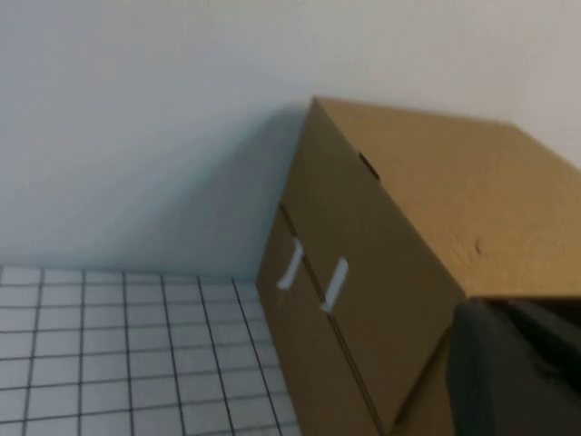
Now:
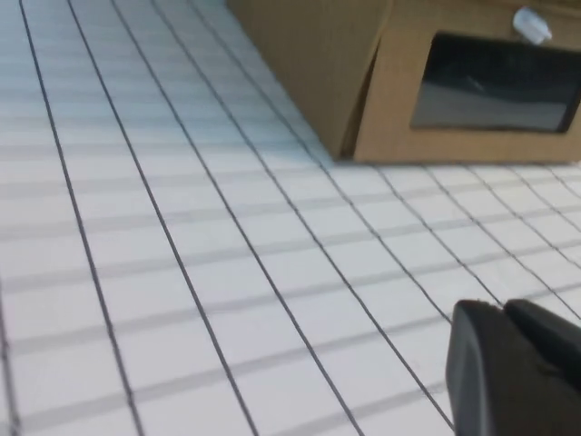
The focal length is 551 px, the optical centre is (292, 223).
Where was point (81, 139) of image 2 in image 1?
out of view
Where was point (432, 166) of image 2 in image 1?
out of view
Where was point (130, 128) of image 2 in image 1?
out of view
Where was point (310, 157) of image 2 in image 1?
out of view
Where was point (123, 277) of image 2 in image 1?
out of view
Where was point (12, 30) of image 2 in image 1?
[68, 388]
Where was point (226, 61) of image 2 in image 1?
[256, 401]
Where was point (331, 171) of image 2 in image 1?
out of view
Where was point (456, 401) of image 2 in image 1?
on the gripper
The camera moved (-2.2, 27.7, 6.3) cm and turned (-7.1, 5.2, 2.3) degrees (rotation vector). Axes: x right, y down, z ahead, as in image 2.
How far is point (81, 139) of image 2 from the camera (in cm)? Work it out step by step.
Match in image 1: out of view, so can't triangulate
Depth ≈ 38.8 cm
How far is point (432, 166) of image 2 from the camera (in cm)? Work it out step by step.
Match in image 1: out of view, so can't triangulate
Depth ≈ 46.3 cm
